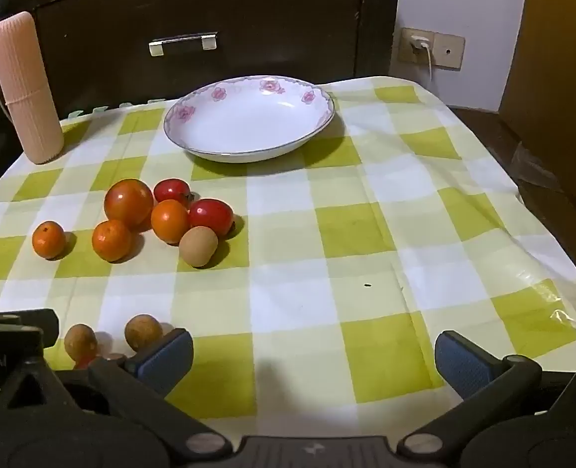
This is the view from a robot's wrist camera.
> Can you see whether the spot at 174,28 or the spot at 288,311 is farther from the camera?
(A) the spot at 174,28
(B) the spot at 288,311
(A)
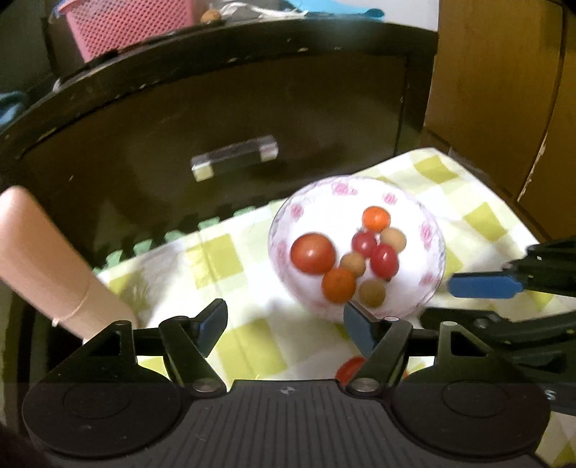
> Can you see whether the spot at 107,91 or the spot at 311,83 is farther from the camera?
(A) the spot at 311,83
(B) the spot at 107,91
(A)
